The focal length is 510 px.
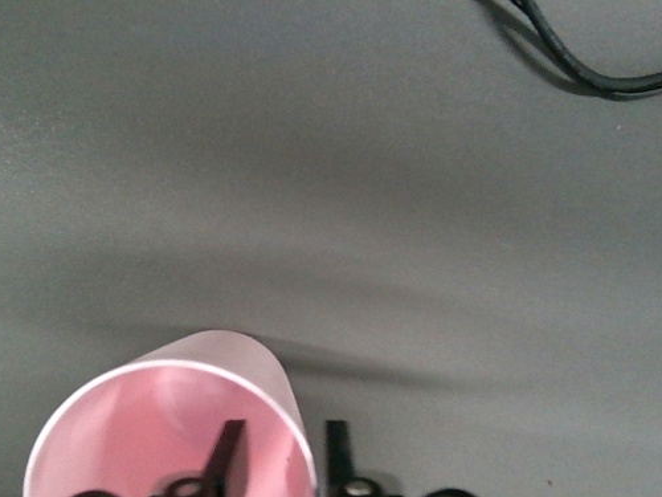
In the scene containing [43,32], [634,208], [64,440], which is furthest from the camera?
[634,208]

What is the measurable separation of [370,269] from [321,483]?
9.4cm

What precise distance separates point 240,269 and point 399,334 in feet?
0.232

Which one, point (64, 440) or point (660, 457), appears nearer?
point (64, 440)

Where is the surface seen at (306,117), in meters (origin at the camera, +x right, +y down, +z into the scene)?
(-0.010, -0.052, 0.206)

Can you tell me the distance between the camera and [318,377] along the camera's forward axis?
0.211 meters

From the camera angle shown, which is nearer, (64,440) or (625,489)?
(64,440)

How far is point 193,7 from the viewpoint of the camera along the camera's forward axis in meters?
0.201

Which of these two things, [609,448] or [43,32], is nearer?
[43,32]

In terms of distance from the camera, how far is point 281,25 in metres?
0.204

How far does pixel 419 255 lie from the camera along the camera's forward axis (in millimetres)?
212

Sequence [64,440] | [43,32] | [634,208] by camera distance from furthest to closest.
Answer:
[634,208] → [43,32] → [64,440]

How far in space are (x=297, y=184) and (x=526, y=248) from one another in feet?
0.321

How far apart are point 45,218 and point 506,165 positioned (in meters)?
0.187

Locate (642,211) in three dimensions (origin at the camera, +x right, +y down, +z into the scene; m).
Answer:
(0.129, -0.015, 0.218)

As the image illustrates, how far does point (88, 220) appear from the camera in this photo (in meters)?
0.201

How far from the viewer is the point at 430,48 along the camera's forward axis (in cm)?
20.9

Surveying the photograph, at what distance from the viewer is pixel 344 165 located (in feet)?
0.683

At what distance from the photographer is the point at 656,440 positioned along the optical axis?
0.223m

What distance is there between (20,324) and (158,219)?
71mm

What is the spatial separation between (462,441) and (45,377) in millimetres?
177

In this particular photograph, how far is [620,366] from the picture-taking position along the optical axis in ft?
0.723

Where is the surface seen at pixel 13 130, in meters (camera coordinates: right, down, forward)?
(-0.125, -0.046, 0.197)
